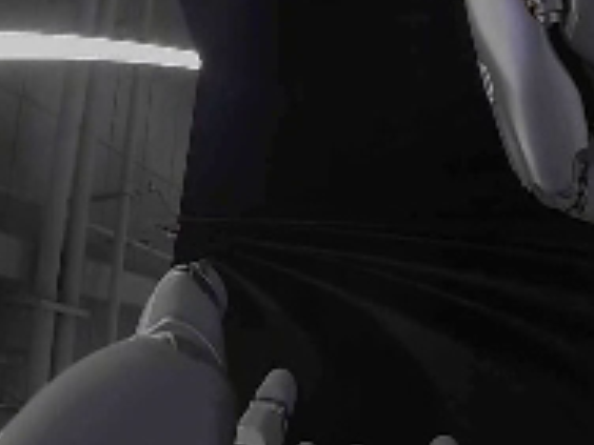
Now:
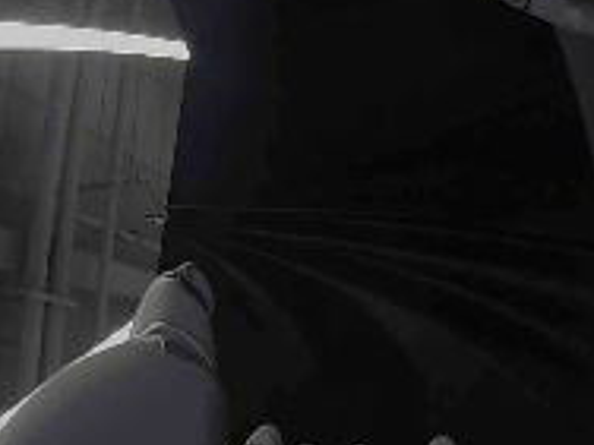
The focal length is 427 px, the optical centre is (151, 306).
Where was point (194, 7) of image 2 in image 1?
[206, 17]
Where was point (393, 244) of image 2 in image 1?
[408, 258]
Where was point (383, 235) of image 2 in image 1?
[398, 248]
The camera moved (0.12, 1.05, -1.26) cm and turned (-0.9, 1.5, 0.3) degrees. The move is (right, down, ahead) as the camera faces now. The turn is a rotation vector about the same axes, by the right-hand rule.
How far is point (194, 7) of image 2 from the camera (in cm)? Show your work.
Match in image 1: (206, 17)
Lens distortion: too large to triangulate
Depth: about 152.5 cm
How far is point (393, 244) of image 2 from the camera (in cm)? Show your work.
Match in image 1: (408, 258)
Lens distortion: too large to triangulate
Depth: about 98.9 cm
